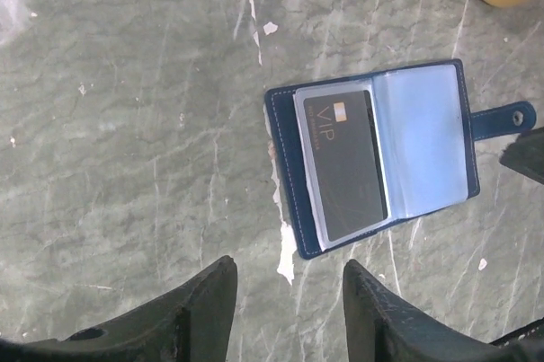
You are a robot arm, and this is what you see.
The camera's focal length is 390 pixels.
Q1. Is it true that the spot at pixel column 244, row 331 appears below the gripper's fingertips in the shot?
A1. Yes

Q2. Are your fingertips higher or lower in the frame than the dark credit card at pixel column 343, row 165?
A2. Lower

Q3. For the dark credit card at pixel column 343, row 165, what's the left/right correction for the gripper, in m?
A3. 0.029 m to the right

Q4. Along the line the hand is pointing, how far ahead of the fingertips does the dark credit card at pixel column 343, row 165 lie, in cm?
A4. Around 9.5 cm

